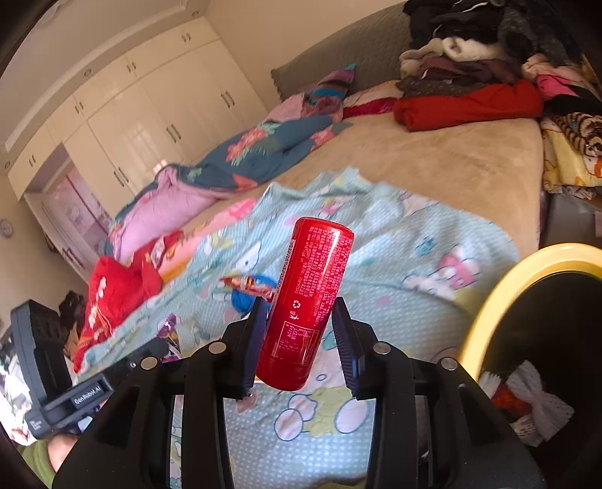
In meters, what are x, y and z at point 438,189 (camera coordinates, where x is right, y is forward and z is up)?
(0.235, 0.331, 0.098)

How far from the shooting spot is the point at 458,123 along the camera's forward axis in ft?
1.526

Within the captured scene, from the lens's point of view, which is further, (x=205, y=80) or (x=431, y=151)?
(x=205, y=80)

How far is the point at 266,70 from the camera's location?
2078mm

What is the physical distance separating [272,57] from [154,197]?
198.4 cm

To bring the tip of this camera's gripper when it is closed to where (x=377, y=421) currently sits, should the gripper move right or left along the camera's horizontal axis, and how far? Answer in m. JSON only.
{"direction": "right", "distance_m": 0.022}

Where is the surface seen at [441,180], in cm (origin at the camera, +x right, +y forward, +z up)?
(25.2, 34.3, 11.8)

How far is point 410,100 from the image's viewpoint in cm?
55.9

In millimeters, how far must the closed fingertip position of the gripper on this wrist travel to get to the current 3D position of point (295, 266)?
32

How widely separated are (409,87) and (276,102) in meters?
2.353

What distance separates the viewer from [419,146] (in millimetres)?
493

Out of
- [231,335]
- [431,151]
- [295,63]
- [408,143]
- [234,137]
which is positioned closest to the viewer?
[231,335]

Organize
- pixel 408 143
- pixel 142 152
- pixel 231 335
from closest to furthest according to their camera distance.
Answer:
pixel 231 335 < pixel 408 143 < pixel 142 152

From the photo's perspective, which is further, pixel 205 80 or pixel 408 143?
pixel 205 80

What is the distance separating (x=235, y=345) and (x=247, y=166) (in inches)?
34.76

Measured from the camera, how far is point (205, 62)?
80.40 inches

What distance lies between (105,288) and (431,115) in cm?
108.0

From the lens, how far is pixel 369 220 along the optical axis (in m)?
0.326

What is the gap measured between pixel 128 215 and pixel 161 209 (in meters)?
0.227

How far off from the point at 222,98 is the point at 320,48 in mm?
1600

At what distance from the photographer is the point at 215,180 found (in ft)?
3.174

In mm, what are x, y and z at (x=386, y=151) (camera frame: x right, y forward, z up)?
(237, 555, 258)

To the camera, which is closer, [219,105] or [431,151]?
[431,151]

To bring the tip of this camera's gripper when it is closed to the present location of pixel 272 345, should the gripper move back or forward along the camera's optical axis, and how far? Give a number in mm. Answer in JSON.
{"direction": "back", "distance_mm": 20}

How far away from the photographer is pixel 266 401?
199 mm

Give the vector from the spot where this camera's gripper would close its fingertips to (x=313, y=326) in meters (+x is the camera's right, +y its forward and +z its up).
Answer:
(0.006, -0.021, -0.003)

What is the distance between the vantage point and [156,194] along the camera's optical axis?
3.651ft
